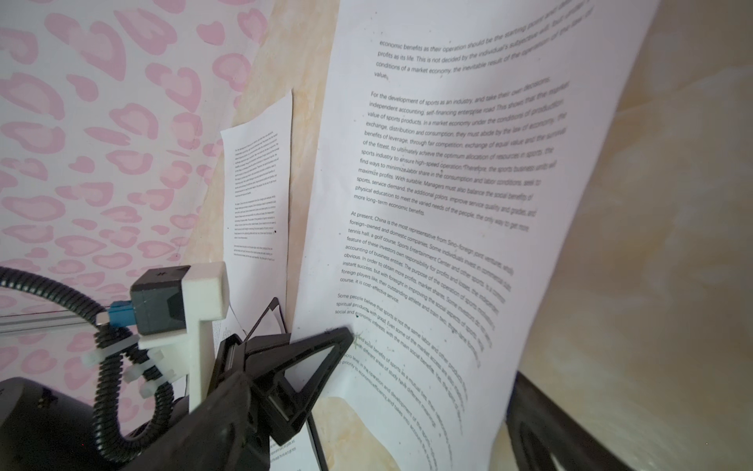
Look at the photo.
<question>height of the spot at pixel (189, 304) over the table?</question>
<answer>4.6 inches</answer>
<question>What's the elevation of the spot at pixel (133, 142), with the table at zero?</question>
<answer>4.7 inches</answer>
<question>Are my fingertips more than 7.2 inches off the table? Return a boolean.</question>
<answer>False</answer>
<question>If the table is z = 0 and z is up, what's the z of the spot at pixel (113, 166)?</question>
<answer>5.6 inches</answer>
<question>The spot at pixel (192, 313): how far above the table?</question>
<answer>4.5 inches</answer>
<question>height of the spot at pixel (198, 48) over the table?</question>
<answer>2.5 inches</answer>
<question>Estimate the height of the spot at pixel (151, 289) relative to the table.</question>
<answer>5.2 inches</answer>
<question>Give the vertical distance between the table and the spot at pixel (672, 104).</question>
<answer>0.0 inches</answer>
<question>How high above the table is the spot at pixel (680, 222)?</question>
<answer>0.0 inches</answer>
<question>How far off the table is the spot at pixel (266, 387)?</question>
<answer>2.8 inches</answer>
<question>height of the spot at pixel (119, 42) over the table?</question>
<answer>5.8 inches</answer>
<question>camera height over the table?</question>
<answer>6.1 inches</answer>
